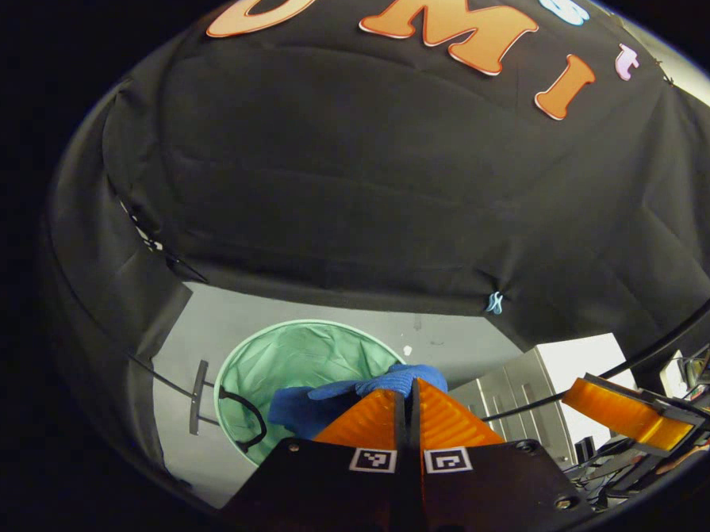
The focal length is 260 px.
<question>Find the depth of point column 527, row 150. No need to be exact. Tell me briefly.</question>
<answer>The camera sees point column 527, row 150 at a depth of 54 cm.</answer>
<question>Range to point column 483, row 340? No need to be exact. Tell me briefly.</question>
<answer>The distance from the camera to point column 483, row 340 is 109 cm.</answer>
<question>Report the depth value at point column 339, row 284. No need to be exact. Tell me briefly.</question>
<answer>The camera sees point column 339, row 284 at a depth of 94 cm.</answer>
